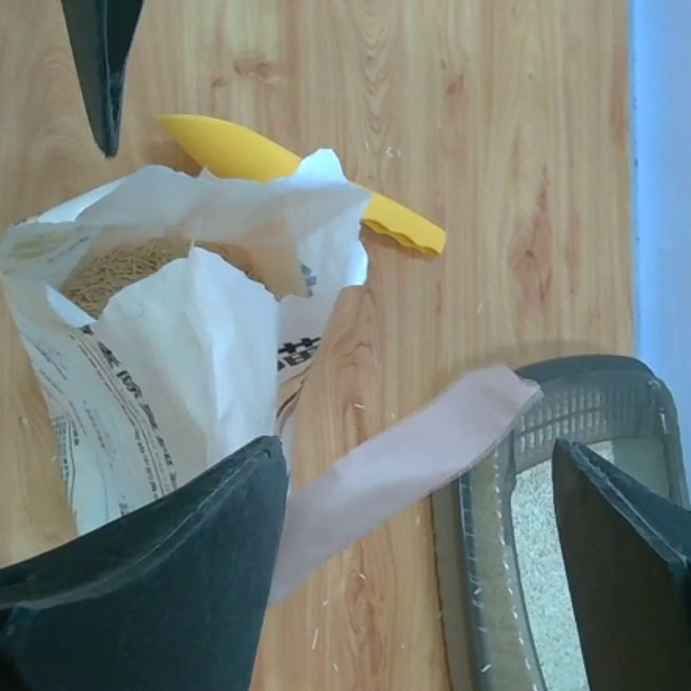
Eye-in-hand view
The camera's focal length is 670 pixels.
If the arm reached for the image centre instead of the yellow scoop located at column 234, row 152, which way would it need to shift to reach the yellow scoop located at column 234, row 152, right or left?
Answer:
left
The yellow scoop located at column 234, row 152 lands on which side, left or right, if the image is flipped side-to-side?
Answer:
right
